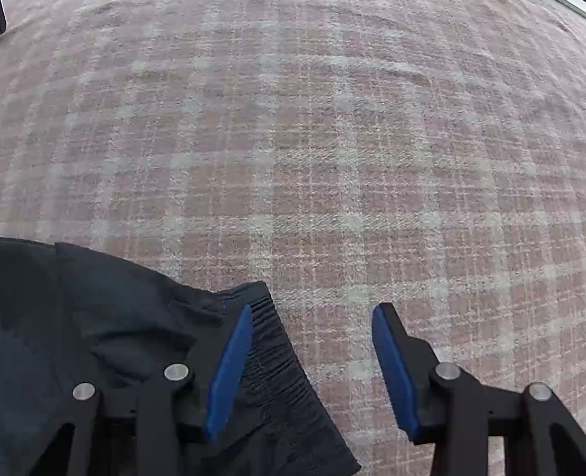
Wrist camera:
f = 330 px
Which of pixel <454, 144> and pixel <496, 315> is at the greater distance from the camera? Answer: It's pixel <454, 144>.
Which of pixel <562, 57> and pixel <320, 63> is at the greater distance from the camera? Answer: It's pixel <562, 57>.
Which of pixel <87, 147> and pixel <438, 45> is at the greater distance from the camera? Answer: It's pixel <438, 45>.
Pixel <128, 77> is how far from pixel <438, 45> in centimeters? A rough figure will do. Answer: About 25 centimeters apart.
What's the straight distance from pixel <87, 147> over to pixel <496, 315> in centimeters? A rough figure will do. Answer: I'd say 28 centimeters.
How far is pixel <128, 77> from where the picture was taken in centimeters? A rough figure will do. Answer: Pixel <128, 77> sits about 19 centimeters away.
